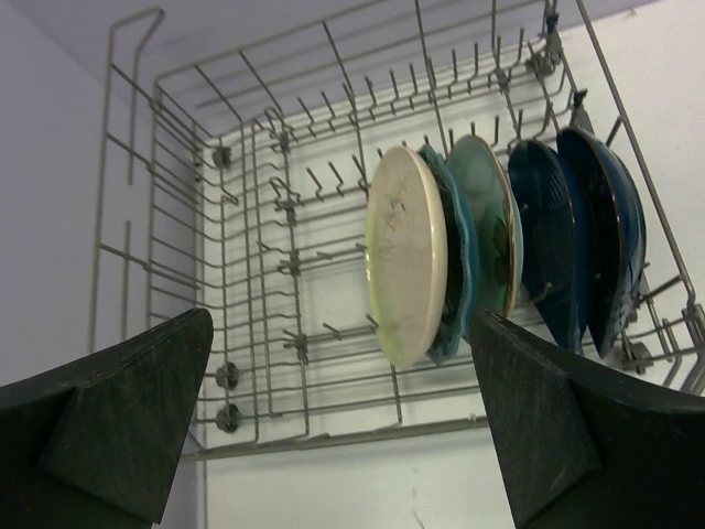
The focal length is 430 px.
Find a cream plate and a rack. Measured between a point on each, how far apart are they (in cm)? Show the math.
Cream plate: at (404, 228), depth ≈ 38.8 cm
Rack: at (253, 162), depth ≈ 60.9 cm
Offset in the image plane ≈ 22.1 cm
Depth offset = 60.9 - 38.8 = 22.1 cm
Distance = sqrt(offset in the image plane^2 + depth offset^2) = sqrt(22.1^2 + 22.1^2) = 31.3 cm
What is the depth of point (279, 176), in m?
0.61
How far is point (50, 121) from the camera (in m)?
0.47
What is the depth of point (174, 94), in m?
0.58
